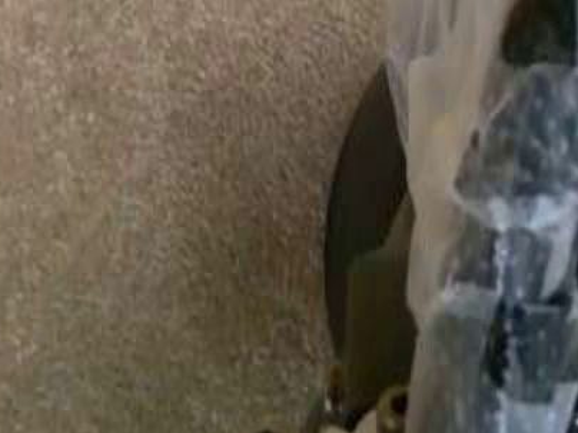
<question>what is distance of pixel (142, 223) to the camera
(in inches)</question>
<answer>approximately 12.4 inches</answer>
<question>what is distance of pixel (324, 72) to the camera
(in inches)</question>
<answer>approximately 13.4 inches</answer>
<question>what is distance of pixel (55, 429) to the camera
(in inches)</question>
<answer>approximately 11.7 inches</answer>
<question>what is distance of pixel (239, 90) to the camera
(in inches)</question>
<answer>approximately 13.0 inches</answer>
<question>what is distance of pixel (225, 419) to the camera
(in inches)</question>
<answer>approximately 12.3 inches</answer>
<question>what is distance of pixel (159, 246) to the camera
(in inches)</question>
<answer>approximately 12.4 inches</answer>
